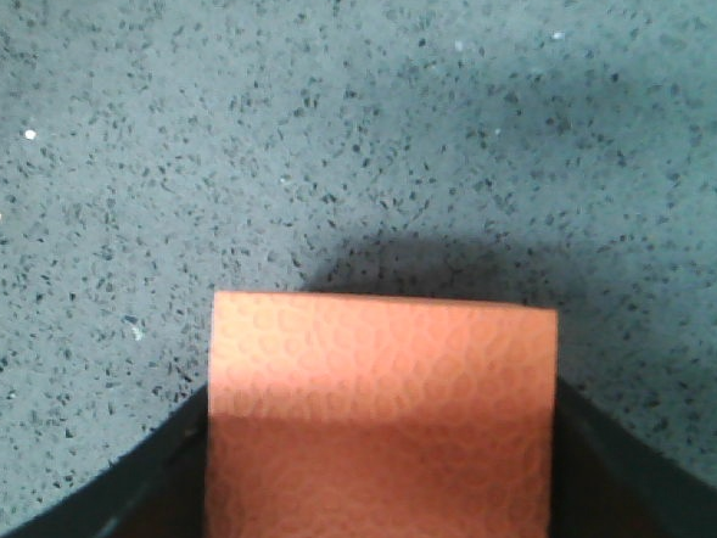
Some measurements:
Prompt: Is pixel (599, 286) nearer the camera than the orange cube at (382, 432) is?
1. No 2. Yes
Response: 1. No

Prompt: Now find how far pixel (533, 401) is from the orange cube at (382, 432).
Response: 2.4 centimetres

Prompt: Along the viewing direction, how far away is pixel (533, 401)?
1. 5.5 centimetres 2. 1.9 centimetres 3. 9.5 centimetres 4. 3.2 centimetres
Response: 3. 9.5 centimetres

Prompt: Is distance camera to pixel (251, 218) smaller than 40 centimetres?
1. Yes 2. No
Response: 1. Yes

